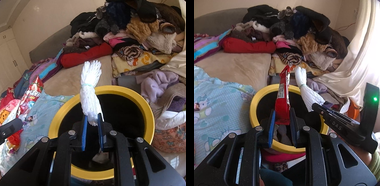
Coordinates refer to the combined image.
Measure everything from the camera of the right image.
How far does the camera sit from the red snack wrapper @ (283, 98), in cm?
12.7
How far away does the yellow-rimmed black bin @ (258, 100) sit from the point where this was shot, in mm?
281
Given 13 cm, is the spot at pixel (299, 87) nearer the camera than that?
no
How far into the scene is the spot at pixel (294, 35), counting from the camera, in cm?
67.1
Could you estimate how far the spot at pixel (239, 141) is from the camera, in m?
0.061
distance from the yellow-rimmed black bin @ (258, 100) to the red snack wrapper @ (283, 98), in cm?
17.8
